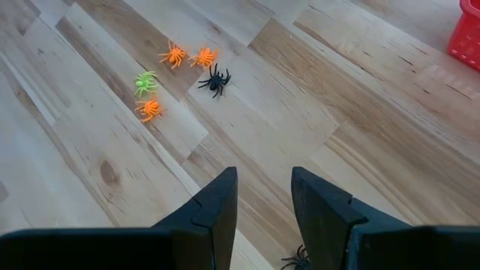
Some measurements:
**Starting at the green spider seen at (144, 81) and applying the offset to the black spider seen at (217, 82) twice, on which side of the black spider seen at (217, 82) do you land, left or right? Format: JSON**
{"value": "right"}

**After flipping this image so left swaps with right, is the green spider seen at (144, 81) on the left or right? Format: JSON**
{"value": "right"}

